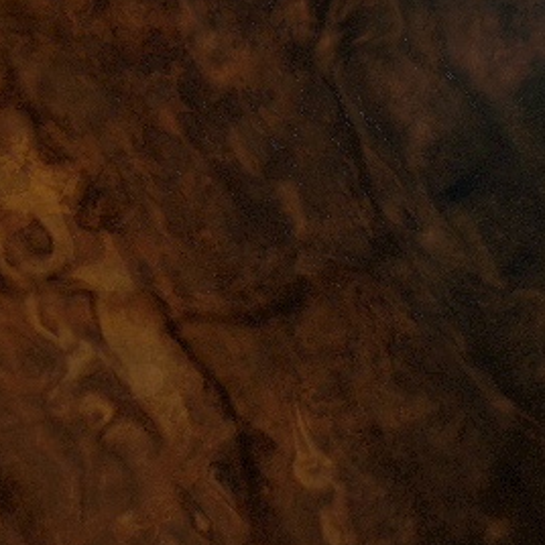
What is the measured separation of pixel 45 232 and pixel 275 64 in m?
2.21

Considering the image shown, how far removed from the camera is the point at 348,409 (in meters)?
2.59

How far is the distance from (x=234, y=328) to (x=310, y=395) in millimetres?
404

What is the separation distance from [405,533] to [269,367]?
2.75 feet

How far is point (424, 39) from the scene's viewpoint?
17.5 ft

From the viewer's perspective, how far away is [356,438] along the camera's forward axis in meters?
2.57

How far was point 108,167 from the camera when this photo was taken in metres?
2.72

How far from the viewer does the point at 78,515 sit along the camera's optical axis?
2506 mm

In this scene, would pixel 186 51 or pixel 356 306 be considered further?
pixel 186 51

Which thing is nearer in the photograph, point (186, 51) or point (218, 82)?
point (186, 51)

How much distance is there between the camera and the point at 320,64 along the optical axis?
14.4 ft

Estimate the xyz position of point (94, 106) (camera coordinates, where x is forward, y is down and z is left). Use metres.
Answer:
(2.79, -0.69, 0.71)

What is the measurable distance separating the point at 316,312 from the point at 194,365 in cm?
66

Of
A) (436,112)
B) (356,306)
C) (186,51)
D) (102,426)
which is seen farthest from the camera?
(436,112)

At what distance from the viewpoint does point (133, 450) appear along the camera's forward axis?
8.32ft

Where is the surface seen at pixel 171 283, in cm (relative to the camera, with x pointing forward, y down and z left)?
(264, 4, 37)

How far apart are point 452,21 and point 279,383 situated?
4.82 meters

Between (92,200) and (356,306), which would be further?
(356,306)

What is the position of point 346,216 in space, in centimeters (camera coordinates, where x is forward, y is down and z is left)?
(393, -35, -47)

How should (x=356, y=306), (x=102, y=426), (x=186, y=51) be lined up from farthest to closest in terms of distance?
(x=186, y=51)
(x=356, y=306)
(x=102, y=426)

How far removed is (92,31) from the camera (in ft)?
9.68

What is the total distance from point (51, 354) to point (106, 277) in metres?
0.32

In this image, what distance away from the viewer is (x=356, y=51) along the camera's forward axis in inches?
189
